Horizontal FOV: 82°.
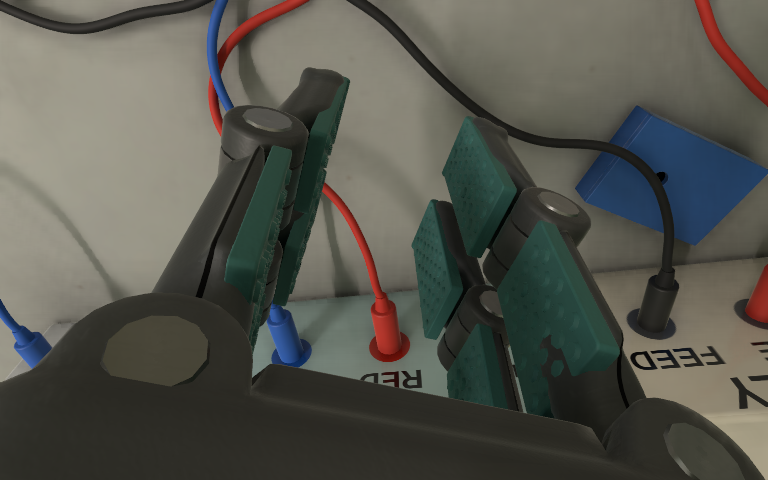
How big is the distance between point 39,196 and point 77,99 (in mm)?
66

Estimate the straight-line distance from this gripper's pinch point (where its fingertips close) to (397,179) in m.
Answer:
0.10

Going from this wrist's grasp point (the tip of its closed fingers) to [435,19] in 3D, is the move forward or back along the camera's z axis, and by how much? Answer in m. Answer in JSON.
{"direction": "forward", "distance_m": 0.057}

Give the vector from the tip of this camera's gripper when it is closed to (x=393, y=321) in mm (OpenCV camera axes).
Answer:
(5, 53, 91)

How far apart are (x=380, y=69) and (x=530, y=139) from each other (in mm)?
73

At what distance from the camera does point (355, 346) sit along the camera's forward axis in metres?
0.24

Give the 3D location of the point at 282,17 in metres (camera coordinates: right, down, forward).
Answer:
(-0.043, -0.094, 0.186)

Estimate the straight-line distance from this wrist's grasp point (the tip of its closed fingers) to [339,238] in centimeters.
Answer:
12.6

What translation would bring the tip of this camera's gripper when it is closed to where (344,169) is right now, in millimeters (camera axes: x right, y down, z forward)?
(-20, -24, 98)

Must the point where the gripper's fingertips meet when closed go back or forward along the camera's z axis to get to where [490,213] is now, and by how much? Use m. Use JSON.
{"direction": "back", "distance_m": 0.029}

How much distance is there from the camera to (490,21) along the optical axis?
7.34 inches

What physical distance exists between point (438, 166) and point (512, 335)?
0.497 feet

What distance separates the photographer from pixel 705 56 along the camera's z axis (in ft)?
0.64

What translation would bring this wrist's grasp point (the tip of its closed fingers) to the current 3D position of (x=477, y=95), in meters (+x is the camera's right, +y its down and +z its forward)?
(0.043, -0.055, 0.076)

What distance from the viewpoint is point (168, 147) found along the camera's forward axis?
8.63 inches

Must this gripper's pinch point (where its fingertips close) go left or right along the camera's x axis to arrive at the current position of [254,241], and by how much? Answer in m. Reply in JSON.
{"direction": "left", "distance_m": 0.016}

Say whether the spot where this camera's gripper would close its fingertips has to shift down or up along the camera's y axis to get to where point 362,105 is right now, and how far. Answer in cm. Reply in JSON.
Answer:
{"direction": "up", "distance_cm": 5.1}

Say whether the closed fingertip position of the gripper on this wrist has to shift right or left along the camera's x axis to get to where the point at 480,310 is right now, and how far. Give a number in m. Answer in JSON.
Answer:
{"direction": "right", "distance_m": 0.023}

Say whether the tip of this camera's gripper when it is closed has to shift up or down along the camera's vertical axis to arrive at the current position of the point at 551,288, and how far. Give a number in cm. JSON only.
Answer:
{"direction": "down", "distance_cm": 2.1}

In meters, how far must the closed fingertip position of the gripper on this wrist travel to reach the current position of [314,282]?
0.15
